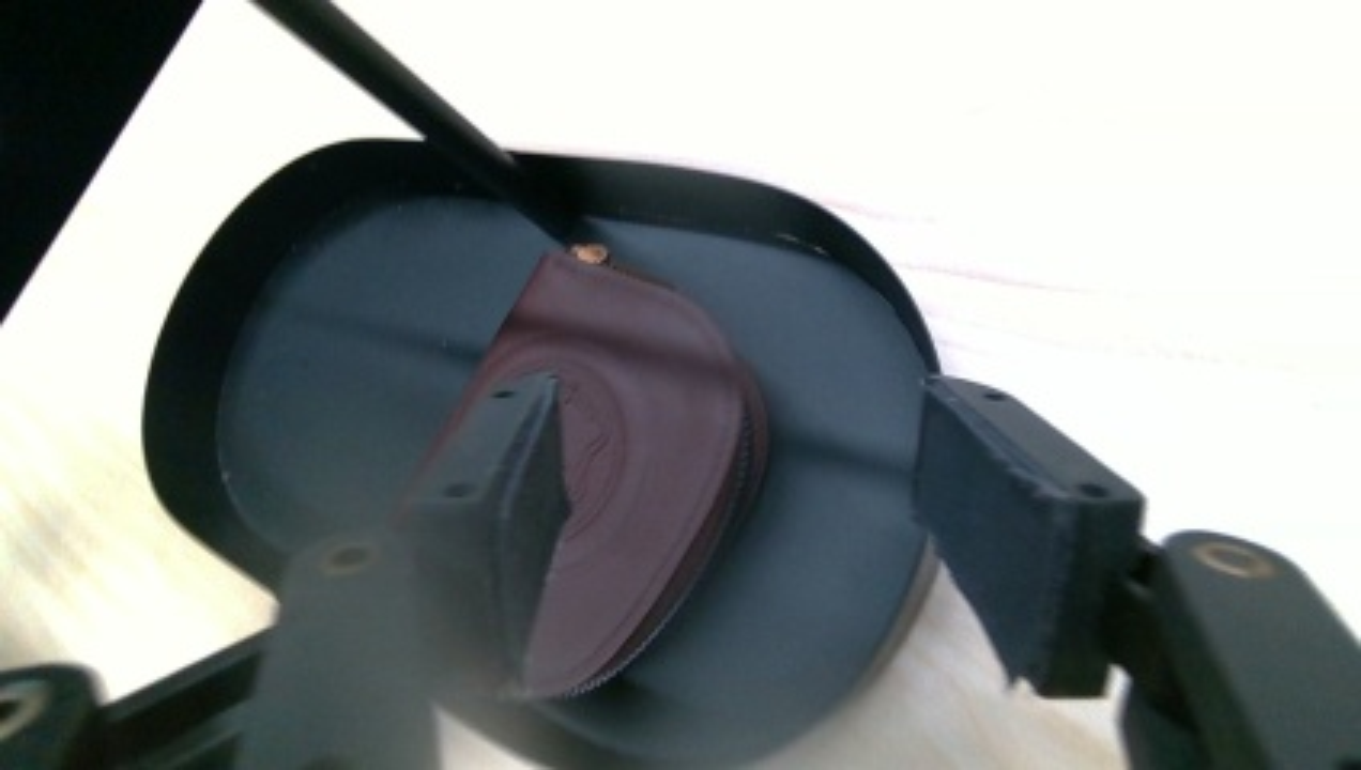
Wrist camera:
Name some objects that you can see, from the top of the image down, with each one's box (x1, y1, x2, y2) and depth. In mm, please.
1. dark oval tray: [144, 141, 937, 767]; 277 mm
2. brown leather pouch: [449, 247, 767, 699]; 169 mm

